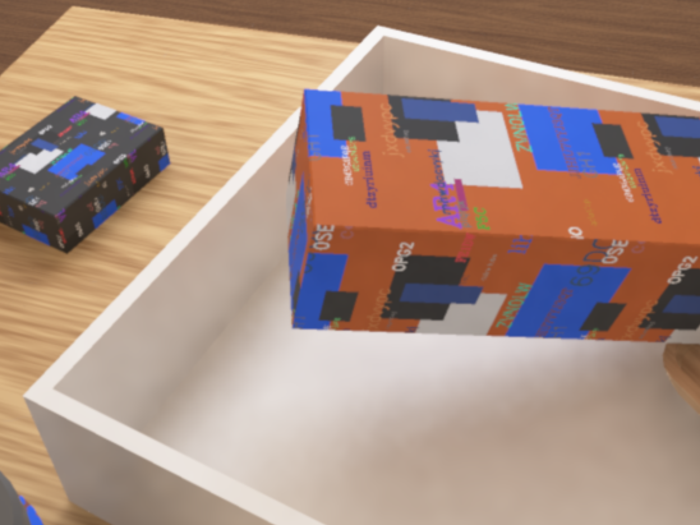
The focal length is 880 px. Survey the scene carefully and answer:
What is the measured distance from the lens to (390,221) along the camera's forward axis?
323 millimetres

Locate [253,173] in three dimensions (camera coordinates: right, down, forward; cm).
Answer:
(-4.6, -4.3, 42.0)

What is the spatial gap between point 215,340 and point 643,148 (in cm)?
21.8

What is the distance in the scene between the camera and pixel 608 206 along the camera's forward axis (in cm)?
34.7

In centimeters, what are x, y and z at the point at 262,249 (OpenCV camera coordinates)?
(-4.5, -0.7, 45.5)

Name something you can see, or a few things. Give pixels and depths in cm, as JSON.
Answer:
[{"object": "box", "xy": [69, 173], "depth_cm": 49.6}]

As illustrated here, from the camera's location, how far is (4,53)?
6.930 feet

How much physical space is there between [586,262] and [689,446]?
0.360 feet

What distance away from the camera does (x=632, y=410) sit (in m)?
0.408

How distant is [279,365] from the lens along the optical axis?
42.8 cm

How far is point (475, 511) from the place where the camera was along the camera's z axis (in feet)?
1.224

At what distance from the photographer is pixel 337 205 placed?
1.061ft

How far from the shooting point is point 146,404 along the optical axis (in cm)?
39.8
